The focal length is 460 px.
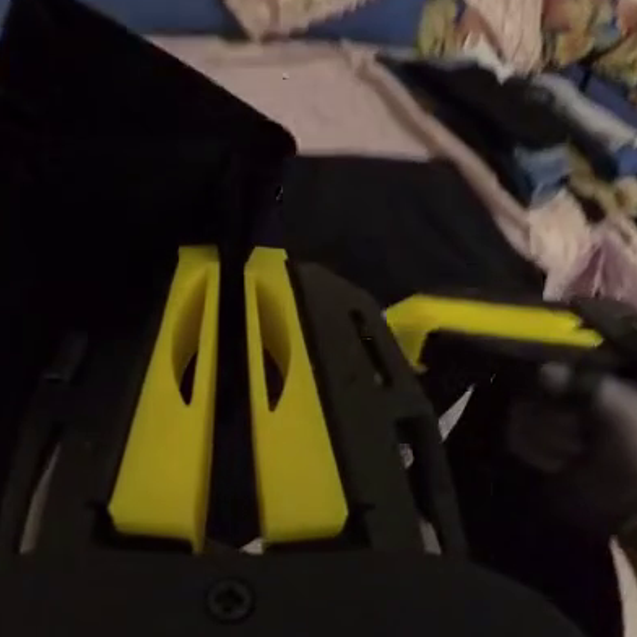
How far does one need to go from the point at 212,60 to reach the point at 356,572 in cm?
92.8

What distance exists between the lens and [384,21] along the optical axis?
1.127 meters

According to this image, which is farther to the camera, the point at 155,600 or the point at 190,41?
the point at 190,41

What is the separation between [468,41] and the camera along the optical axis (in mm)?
1472

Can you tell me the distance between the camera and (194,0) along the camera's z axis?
71.5 cm

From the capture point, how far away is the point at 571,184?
1.285 meters

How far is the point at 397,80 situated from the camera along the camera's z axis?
984 millimetres

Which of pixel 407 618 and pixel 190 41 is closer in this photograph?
pixel 407 618

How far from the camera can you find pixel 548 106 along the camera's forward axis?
3.809 feet

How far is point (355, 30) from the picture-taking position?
105.0 cm

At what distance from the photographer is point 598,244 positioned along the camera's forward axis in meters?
1.384

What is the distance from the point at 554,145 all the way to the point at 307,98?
25.68 inches

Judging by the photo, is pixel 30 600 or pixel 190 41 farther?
pixel 190 41

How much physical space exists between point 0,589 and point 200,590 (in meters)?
0.027

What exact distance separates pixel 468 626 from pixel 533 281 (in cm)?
75.5

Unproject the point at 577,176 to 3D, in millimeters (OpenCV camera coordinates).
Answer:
(804, -397, 1260)

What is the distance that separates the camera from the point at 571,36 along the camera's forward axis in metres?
2.046

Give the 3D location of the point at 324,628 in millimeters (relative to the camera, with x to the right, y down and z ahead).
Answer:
(2, 38, 51)

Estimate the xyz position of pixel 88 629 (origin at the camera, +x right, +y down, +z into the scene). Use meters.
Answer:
(-0.026, 0.040, 0.045)

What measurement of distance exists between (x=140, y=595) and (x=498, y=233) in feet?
2.640

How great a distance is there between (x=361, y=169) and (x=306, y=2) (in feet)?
1.774
